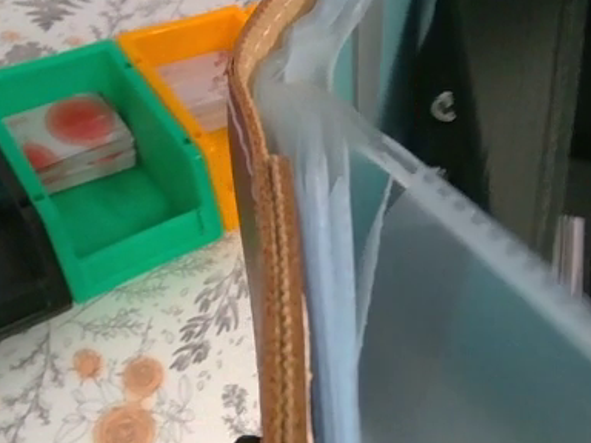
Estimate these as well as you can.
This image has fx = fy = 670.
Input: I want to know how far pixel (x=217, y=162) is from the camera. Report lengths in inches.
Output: ~19.2 inches
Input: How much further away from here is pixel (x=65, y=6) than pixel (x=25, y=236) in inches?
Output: ~8.5 inches
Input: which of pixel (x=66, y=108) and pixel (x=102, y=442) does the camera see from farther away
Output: pixel (x=66, y=108)
